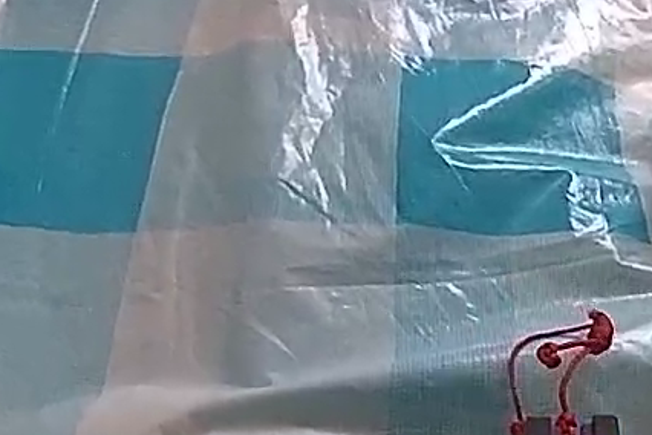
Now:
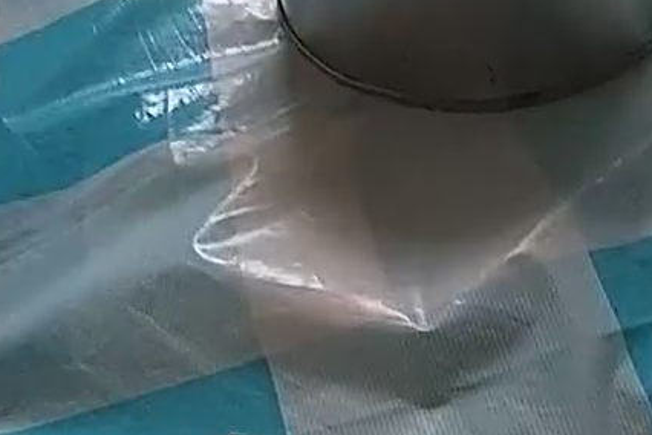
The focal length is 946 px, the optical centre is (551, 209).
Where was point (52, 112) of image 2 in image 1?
[477, 155]
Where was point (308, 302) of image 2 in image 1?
out of view
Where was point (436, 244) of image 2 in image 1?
out of view
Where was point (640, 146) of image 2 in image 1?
out of view
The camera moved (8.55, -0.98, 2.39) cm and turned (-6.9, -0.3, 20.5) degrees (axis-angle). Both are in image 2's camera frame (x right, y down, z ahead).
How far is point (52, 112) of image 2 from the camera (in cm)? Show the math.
Same point in image 1: (477, 155)
Lens distortion: too large to triangulate
Depth ≈ 18.4 cm
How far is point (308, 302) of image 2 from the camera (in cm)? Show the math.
Same point in image 1: out of view, so can't triangulate
Depth ≈ 15.5 cm
